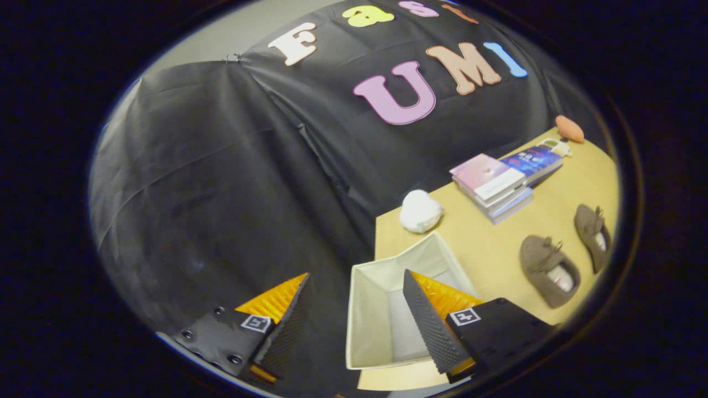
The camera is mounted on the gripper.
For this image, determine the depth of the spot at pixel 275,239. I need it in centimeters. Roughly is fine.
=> About 49 centimeters.
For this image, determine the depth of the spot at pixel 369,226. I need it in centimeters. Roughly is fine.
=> About 89 centimeters.
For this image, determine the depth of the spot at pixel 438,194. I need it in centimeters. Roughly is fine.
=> About 67 centimeters.
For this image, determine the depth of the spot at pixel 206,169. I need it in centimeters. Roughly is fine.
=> About 37 centimeters.
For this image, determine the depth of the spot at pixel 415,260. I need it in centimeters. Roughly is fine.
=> About 33 centimeters.
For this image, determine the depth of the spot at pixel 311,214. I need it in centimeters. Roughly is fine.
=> About 67 centimeters.
